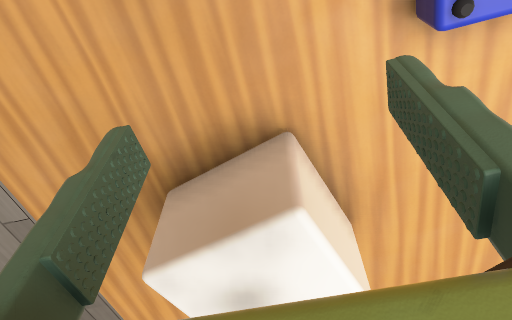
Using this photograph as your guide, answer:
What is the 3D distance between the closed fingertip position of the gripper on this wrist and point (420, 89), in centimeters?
6.2

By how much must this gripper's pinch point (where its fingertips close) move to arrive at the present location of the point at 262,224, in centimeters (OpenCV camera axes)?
(0.3, 5.4, 5.4)

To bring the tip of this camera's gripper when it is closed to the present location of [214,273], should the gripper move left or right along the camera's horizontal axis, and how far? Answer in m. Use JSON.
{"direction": "left", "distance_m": 0.027}

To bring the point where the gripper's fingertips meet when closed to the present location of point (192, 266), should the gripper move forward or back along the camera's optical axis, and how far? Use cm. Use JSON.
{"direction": "forward", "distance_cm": 7.2}

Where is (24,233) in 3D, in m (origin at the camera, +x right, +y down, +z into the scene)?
(-0.923, 0.293, 1.401)

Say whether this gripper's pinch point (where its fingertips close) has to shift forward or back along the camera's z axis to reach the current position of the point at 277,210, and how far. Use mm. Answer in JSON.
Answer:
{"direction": "forward", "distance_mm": 54}

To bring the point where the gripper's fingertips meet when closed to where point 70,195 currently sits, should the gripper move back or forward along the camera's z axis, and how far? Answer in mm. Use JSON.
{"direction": "back", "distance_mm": 34}

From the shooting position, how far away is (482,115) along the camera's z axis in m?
0.089

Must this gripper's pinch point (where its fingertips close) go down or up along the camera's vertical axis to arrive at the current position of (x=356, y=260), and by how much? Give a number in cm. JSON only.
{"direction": "down", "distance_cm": 9.2}

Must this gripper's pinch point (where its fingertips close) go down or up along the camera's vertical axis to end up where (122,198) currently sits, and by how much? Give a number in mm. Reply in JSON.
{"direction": "down", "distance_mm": 32}

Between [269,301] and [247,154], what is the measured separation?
0.105m

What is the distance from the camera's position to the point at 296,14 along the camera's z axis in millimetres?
217

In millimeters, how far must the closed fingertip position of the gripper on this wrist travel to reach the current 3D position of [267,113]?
113

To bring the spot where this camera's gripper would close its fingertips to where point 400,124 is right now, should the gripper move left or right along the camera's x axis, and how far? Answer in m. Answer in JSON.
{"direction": "right", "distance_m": 0.052}

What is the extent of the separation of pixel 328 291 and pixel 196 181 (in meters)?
0.127

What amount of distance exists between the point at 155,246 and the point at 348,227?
0.155 meters

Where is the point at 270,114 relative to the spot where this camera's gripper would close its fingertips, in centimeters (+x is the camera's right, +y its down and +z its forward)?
(1.0, -1.6, 11.2)

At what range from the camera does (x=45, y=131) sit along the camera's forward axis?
0.266 meters

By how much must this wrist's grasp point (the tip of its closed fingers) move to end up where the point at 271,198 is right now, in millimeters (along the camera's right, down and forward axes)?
(9, 41, 65)

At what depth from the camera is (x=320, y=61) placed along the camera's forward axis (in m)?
0.234
